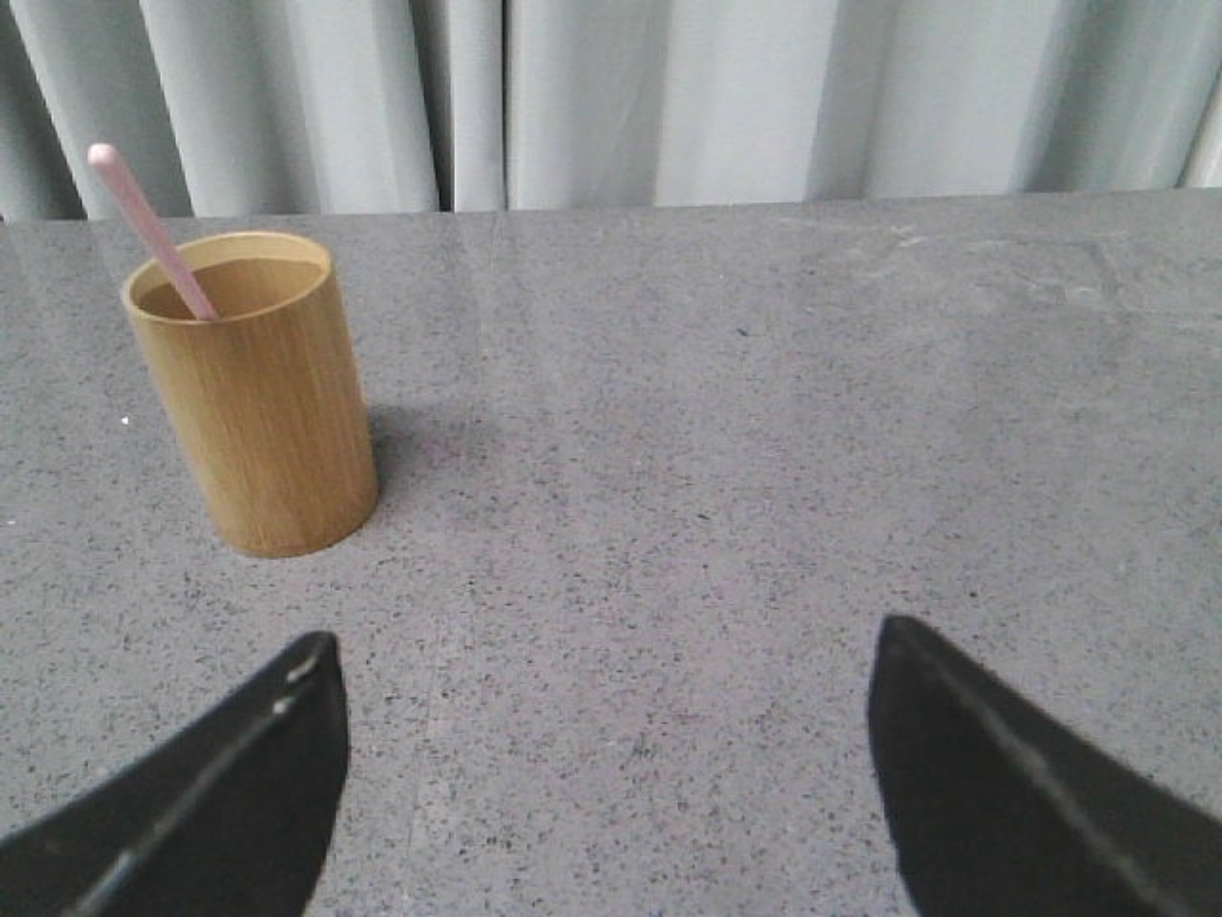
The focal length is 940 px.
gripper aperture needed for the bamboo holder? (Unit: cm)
7.8 cm
